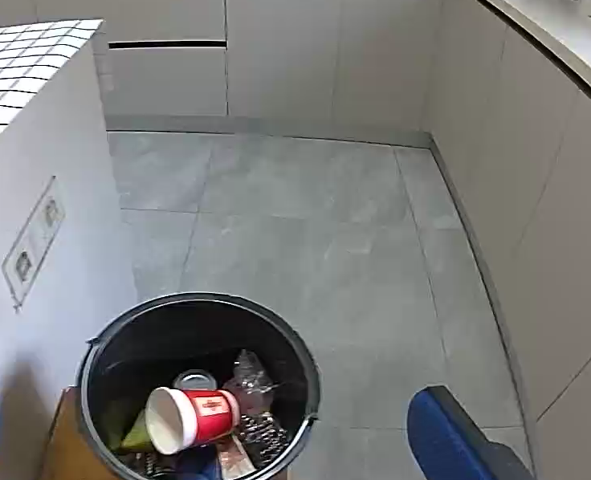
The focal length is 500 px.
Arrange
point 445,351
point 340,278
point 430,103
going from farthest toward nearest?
point 430,103, point 340,278, point 445,351

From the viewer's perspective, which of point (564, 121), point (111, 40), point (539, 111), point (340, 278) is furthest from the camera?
point (111, 40)

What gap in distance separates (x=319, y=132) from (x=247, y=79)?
15.04 inches

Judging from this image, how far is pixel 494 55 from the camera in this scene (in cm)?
137.1

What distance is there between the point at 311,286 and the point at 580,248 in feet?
2.617

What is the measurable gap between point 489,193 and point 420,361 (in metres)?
0.567

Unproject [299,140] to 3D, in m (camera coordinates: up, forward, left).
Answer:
(0.427, 2.097, -0.022)

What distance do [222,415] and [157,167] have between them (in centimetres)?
154.2

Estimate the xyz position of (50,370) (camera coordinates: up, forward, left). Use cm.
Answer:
(-19.6, 64.7, 35.8)

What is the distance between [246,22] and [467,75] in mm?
839

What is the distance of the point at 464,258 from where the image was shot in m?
1.640

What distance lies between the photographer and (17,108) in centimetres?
46.8

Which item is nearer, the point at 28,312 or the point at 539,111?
the point at 28,312

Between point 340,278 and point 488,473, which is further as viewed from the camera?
point 340,278

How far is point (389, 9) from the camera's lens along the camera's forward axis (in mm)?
1710

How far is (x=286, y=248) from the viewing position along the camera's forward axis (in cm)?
160.0

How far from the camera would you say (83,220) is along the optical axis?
77.1 centimetres

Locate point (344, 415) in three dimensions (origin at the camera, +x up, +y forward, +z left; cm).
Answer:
(-43.3, 117.6, -13.2)

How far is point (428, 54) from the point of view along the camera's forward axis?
1834mm

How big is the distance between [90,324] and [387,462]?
756 millimetres

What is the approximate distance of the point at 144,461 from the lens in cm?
51.8

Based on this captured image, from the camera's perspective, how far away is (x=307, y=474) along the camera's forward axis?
1.050 meters

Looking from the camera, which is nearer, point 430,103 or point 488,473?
point 488,473
